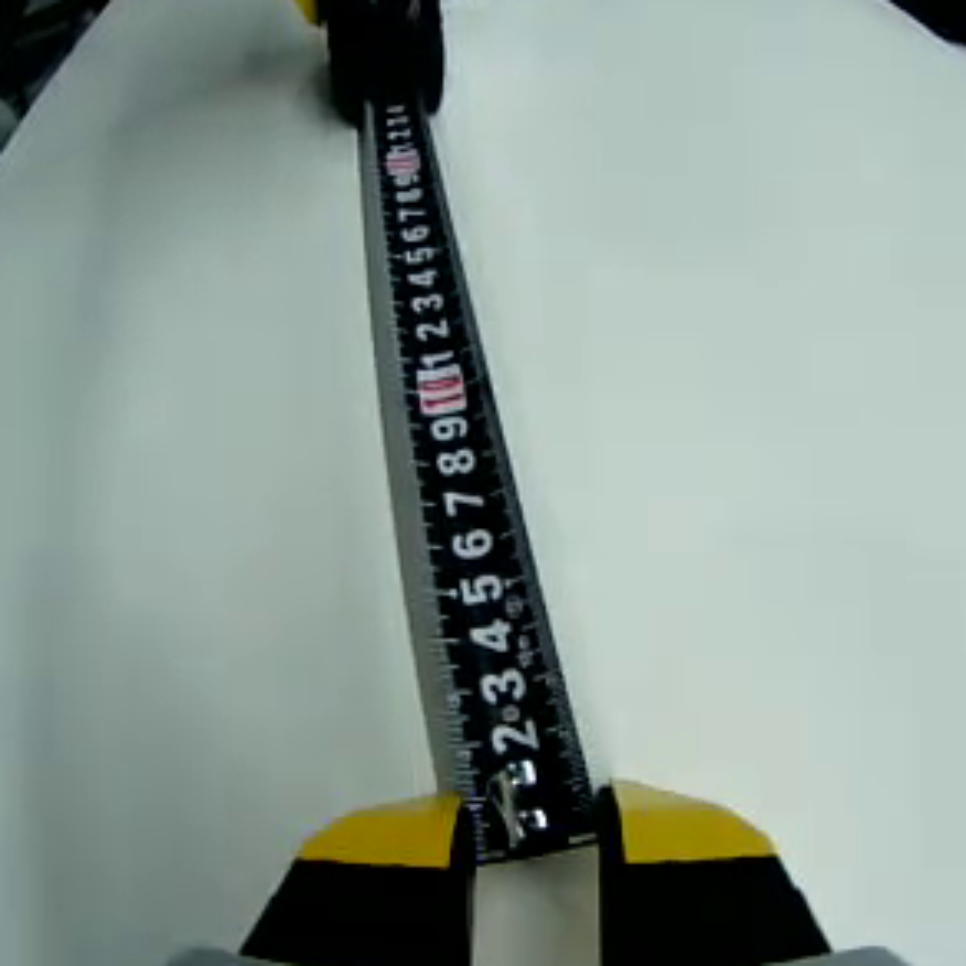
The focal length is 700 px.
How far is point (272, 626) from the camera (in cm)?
14.7
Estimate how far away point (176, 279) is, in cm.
20.7
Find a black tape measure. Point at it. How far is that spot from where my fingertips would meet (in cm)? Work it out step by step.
Where the fingertips would meet: at (537, 785), depth: about 12.5 cm
Black tape measure: at (507, 752), depth: about 11.9 cm
Forward = object depth - fingertip depth = 11.9 - 12.5 = -0.6 cm
Right of the fingertips: about -0.6 cm
Down from the fingertips: about -1.0 cm
Distance = sqrt(forward^2 + right^2 + down^2) = sqrt((-0.6)^2 + (-0.6)^2 + (-1.0)^2) = 1.3 cm
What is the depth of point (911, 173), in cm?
24.3
